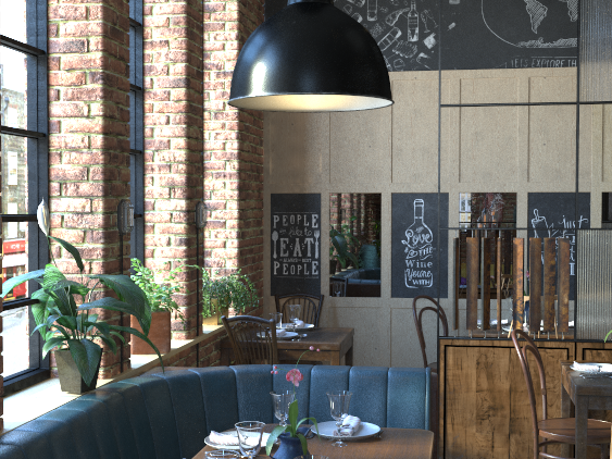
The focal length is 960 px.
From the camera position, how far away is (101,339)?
3982 millimetres

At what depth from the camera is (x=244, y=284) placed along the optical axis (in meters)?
6.51

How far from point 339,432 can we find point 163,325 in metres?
1.46

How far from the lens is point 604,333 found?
5.10 meters

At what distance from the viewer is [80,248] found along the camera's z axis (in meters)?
3.99

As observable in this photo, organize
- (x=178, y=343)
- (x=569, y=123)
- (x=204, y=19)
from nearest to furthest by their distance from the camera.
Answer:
1. (x=178, y=343)
2. (x=204, y=19)
3. (x=569, y=123)

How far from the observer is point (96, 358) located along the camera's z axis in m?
3.52

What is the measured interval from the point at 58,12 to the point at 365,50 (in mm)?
1681

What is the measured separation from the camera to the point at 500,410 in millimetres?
5175

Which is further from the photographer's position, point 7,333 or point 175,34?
point 175,34

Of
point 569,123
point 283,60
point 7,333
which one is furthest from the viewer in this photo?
point 569,123

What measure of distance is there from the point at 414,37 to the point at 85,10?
3.49 m

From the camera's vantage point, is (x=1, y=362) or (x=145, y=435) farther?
(x=145, y=435)

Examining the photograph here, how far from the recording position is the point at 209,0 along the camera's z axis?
637 cm

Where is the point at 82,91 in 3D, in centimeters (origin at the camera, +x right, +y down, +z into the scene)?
(-93, -57, 397)

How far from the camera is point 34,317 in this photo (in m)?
3.97

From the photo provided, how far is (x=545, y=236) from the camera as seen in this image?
683cm

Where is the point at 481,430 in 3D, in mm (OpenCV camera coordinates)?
(951, 1088, 5194)

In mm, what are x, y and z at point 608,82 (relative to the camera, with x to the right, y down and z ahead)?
(1589, -775, 5076)

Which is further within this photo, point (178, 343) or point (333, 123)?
point (333, 123)

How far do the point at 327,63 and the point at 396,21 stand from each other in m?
4.36

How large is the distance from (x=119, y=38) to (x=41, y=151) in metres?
0.59

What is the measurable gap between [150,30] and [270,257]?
7.95 feet
